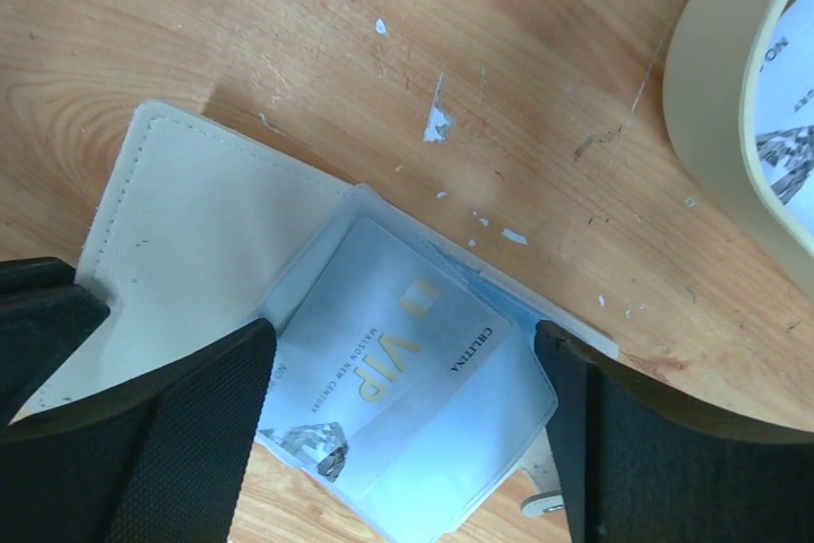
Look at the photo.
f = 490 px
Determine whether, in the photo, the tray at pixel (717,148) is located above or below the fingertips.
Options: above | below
above
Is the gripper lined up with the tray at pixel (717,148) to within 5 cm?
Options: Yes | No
No
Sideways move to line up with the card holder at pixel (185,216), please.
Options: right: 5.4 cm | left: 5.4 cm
left: 5.4 cm
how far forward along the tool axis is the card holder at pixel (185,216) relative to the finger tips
0.8 cm.
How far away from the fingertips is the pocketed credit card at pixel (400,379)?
1.4 cm.
